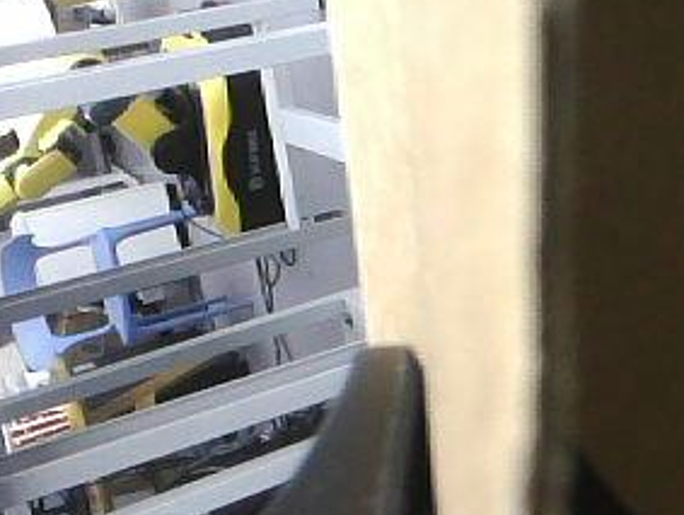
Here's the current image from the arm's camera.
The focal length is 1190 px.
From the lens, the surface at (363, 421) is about 10.1 centimeters away.
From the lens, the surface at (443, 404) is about 10.3 centimeters away.
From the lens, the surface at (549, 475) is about 9.2 centimeters away.
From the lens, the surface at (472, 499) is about 9.3 centimeters away.
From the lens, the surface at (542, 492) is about 8.9 centimeters away.
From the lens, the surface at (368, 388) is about 10.7 centimeters away.
